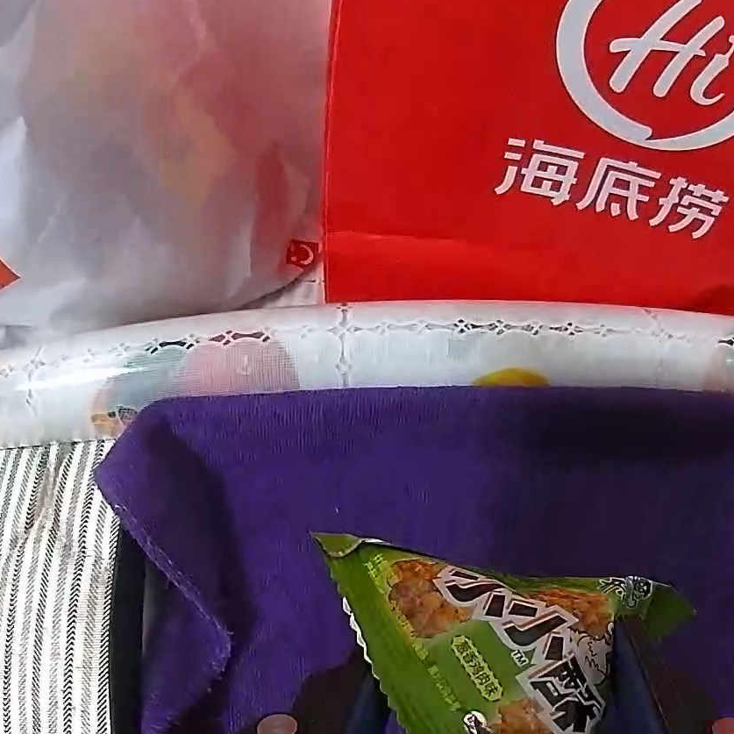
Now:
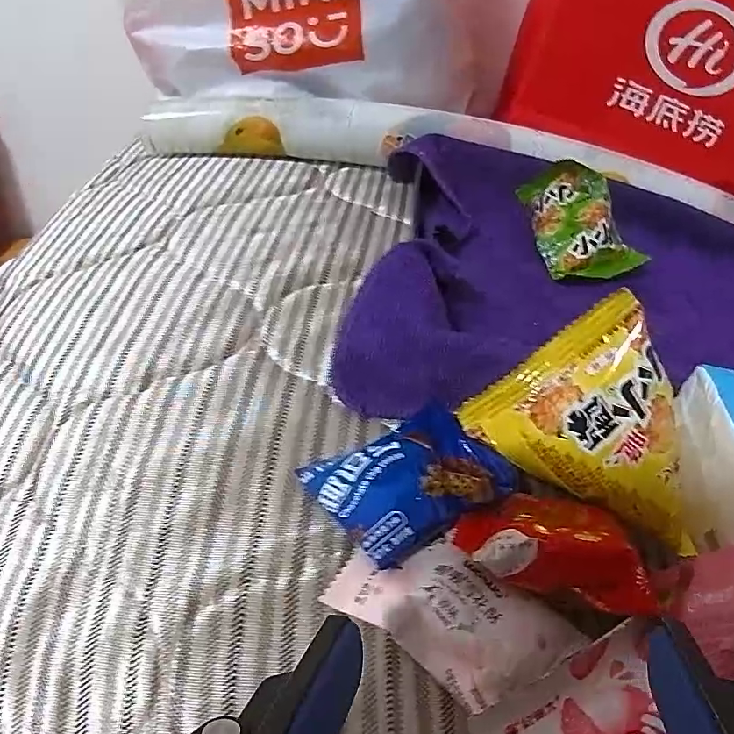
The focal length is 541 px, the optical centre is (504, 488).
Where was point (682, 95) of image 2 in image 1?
[646, 152]
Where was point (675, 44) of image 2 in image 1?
[624, 51]
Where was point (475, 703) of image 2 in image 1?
out of view
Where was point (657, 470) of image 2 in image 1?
out of view
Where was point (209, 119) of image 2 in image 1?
out of view
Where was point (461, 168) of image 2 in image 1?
[214, 463]
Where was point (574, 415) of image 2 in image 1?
out of view
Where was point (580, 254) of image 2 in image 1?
hidden
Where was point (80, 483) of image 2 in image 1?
out of view
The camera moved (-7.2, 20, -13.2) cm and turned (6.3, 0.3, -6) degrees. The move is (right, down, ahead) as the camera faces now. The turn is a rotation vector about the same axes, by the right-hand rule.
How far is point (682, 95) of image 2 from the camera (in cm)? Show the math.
Match in image 1: (646, 152)
Lens distortion: too large to triangulate
Depth ≈ 31.6 cm
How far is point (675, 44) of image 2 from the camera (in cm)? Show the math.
Match in image 1: (624, 51)
Lens distortion: too large to triangulate
Depth ≈ 27.9 cm
